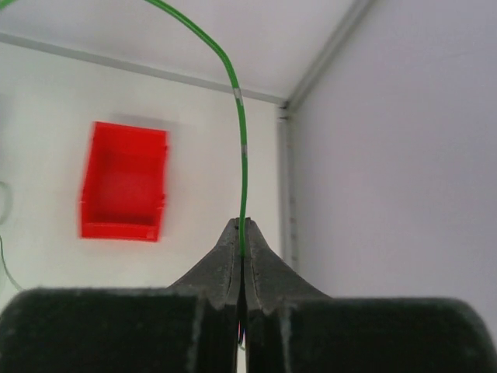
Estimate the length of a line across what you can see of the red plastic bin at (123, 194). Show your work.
Physical size ≈ 18.5 cm
Opposite edges: (119, 238), (128, 126)
Size in the image = √((128 − 119)² + (238 − 126)²) = 112 px
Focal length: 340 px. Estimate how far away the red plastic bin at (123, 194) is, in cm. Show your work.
Depth = focal length × physical size / size in the image = 340 × 18.5 / 112 = 56.2 cm
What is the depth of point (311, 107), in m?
0.737
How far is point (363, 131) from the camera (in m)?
0.550
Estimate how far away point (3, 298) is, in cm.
46.2
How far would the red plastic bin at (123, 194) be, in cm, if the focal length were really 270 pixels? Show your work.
Depth = focal length × physical size / size in the image = 270 × 18.5 / 112 = 44.6 cm
